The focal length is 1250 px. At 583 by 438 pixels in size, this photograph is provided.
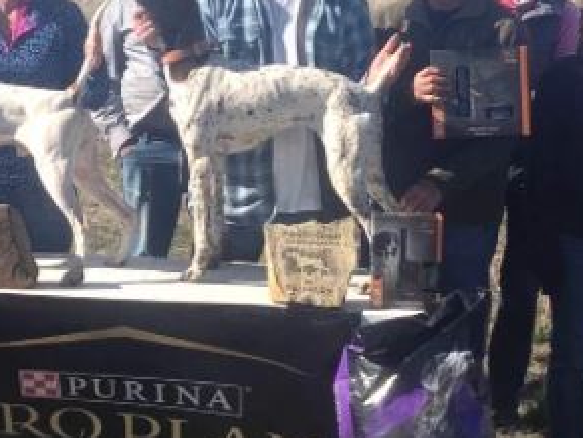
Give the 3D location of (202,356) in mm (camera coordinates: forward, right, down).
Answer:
(4470, -316, 489)

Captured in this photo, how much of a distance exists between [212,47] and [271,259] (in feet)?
2.86

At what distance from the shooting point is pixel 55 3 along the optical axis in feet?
17.0

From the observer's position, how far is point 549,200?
488 cm

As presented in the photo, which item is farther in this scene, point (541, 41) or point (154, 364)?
point (541, 41)

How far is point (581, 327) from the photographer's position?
16.2 feet

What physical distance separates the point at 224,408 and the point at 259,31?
56.6 inches

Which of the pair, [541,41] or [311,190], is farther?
[541,41]

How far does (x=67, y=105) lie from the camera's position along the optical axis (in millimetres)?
4450

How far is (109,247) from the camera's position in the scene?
342 inches

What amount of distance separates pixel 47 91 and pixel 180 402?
4.08 ft

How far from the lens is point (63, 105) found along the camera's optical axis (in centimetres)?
445

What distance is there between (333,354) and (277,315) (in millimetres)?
238

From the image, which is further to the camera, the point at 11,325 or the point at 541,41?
the point at 541,41

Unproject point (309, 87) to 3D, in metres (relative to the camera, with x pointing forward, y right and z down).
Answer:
(4.38, 0.06, -0.46)

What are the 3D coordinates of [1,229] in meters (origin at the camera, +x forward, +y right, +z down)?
(4.42, -1.04, 0.04)

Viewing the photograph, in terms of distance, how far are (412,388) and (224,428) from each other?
0.96m

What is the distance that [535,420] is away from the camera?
6193 millimetres

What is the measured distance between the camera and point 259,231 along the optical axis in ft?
16.8

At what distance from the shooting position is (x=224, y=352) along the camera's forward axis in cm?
444

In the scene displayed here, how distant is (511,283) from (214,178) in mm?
1914
